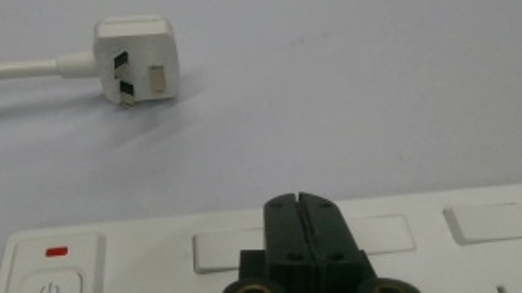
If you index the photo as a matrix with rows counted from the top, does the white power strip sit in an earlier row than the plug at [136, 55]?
no
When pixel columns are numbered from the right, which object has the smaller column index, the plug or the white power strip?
the white power strip
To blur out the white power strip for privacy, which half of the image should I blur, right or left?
right
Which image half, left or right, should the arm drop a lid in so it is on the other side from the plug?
right
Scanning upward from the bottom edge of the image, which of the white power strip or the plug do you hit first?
the white power strip
